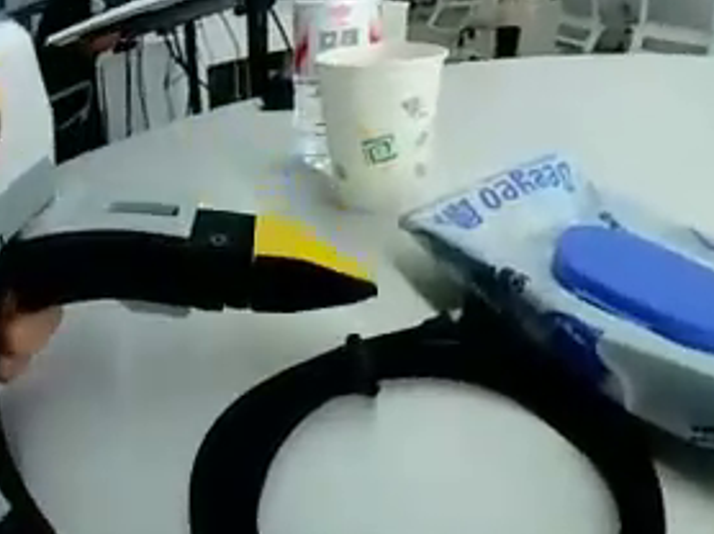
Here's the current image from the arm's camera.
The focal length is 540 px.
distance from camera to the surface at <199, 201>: 36.1 cm
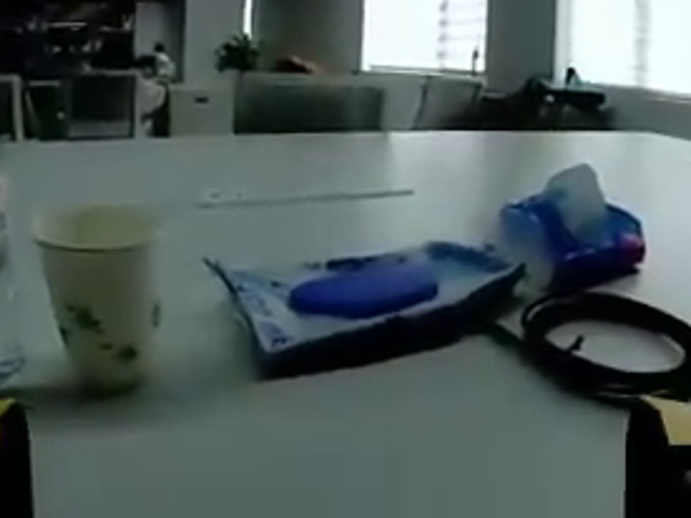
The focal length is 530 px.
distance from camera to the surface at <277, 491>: 21.0 cm
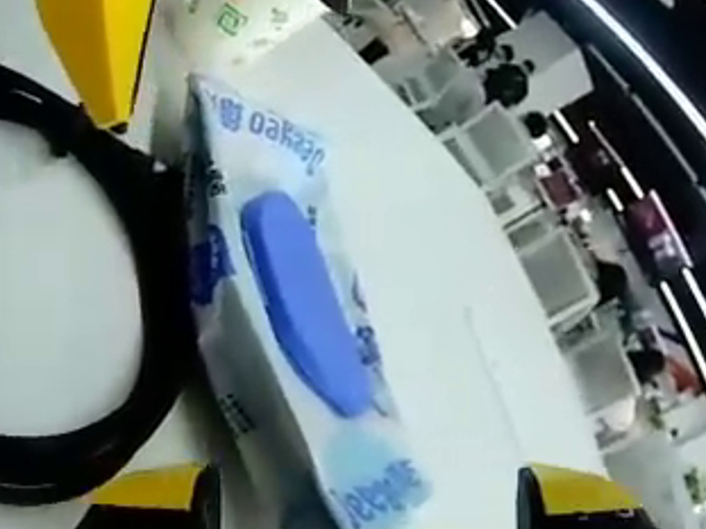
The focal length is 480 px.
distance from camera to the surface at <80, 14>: 7.9 cm
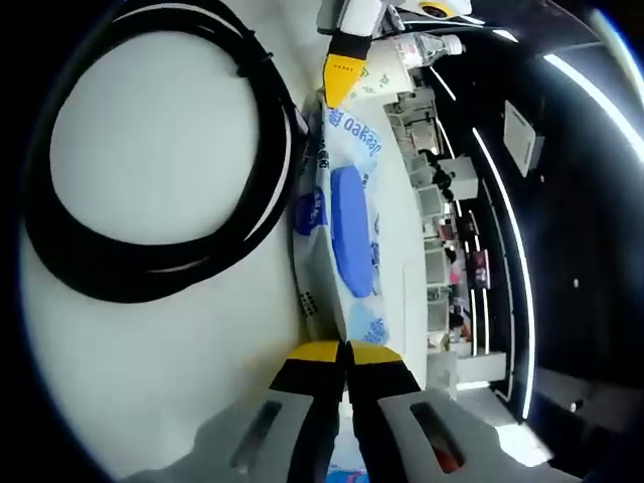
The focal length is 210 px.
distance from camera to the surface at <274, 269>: 10.8 cm
